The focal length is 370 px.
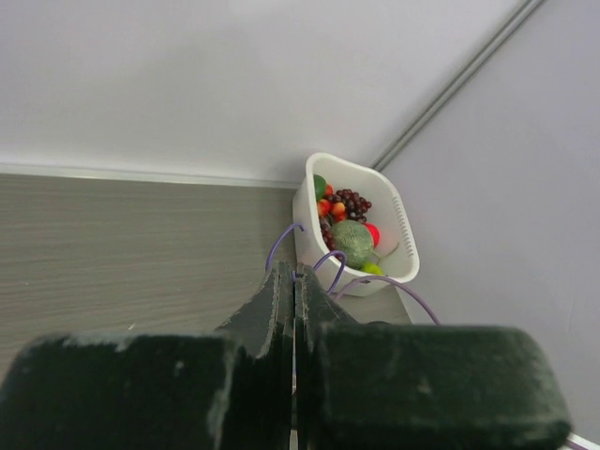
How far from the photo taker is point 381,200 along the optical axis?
102.4 centimetres

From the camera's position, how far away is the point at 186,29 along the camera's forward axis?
597mm

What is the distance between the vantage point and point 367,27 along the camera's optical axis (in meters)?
0.706

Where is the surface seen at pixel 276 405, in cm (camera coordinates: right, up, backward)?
(-0.4, -2.8, -5.7)

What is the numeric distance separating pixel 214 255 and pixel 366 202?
46.0cm

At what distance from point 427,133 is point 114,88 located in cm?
74.8

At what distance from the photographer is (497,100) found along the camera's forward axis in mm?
826

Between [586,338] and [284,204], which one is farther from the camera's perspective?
[284,204]

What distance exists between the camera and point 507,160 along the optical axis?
810mm

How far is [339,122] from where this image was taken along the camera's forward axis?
912mm

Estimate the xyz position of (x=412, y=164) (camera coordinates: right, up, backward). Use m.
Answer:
(0.312, 0.174, -1.023)

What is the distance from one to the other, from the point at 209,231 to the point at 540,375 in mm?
821

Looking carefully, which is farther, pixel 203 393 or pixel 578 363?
pixel 578 363

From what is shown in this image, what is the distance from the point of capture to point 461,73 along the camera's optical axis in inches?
34.78

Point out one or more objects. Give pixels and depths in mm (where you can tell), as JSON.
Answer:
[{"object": "thin purple cable", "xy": [275, 246]}, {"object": "white plastic basket", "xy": [305, 192], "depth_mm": 862}]

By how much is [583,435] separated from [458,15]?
33.86 inches

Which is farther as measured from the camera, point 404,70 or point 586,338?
point 404,70

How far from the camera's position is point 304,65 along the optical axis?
73.4cm
